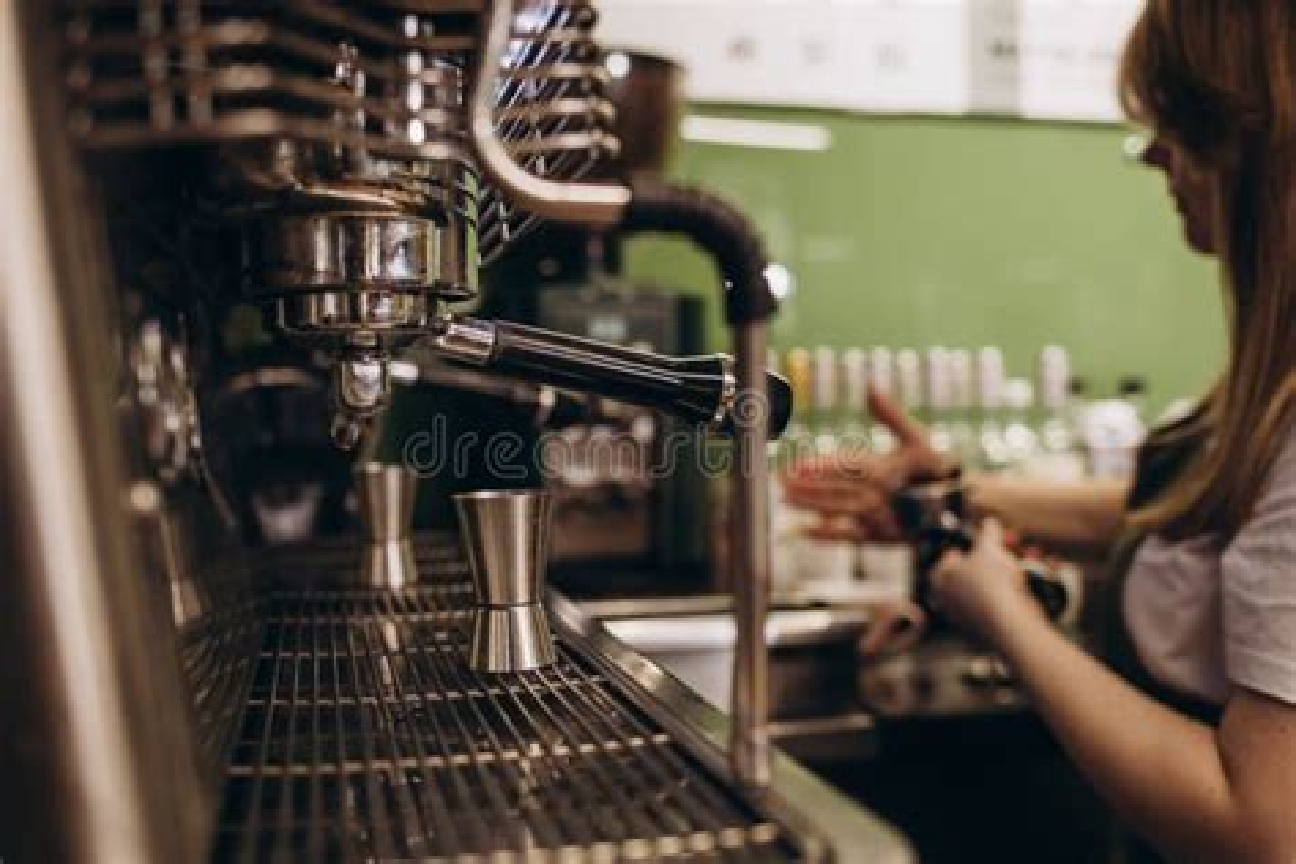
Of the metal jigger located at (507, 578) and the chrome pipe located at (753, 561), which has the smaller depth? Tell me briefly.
The chrome pipe.
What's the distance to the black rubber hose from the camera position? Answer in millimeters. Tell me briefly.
646 mm or so.
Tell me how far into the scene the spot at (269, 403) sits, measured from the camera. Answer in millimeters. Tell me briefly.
Roughly 1139 mm from the viewpoint.
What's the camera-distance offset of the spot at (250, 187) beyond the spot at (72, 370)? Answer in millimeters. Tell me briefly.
The spot at (250, 187) is farther by 103 mm.
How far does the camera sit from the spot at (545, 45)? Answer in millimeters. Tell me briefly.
The camera is 731 mm from the spot at (545, 45).
